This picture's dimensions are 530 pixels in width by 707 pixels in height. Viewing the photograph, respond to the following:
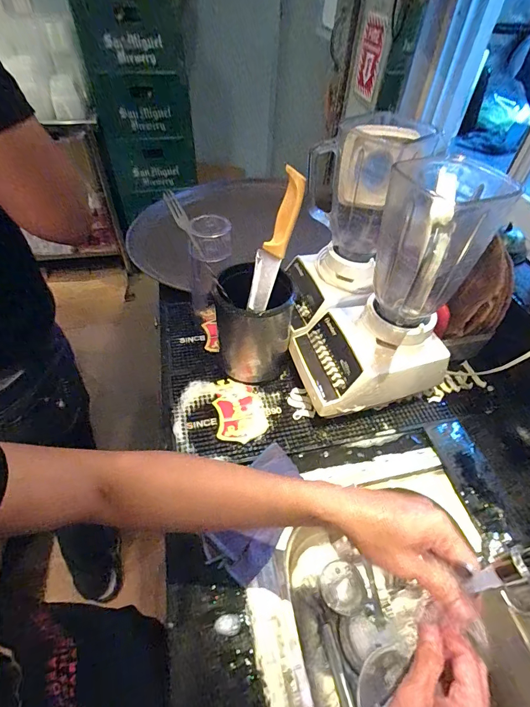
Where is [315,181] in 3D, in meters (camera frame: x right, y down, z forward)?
(0.078, -0.266, 0.565)

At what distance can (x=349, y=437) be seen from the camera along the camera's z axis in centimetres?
58.7

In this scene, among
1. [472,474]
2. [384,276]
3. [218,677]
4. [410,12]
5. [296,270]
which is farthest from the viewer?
[410,12]

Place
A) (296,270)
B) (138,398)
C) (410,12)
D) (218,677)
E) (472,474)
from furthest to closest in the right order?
(138,398) → (410,12) → (296,270) → (472,474) → (218,677)

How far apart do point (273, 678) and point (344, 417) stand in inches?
13.55

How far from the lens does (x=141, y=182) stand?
2284 mm

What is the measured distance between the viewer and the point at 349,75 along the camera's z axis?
1097 millimetres

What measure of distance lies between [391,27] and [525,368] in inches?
32.78

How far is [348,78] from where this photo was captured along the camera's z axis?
111.0 cm

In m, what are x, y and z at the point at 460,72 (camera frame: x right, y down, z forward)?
(0.446, -0.643, 0.835)

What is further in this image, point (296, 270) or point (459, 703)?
point (296, 270)

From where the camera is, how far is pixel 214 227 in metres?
0.63

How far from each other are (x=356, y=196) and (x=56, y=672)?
24.50 inches

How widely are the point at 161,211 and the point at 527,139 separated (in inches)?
31.64

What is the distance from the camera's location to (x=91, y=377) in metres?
2.06

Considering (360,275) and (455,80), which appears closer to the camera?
(360,275)

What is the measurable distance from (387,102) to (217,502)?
3.255 feet

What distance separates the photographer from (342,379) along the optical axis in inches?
21.97

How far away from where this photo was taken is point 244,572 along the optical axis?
17.98 inches

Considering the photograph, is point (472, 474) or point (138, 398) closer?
point (472, 474)

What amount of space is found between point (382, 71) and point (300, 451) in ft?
3.15

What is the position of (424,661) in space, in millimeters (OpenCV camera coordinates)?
(135, 262, 310)

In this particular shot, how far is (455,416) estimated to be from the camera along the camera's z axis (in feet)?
2.04
